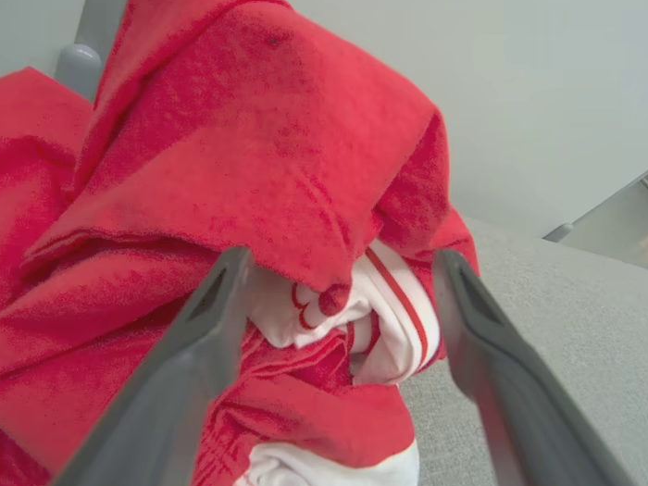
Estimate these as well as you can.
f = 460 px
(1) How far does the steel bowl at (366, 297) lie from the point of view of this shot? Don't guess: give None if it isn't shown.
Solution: None
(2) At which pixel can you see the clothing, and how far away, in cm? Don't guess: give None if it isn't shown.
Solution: (215, 124), 13.3 cm
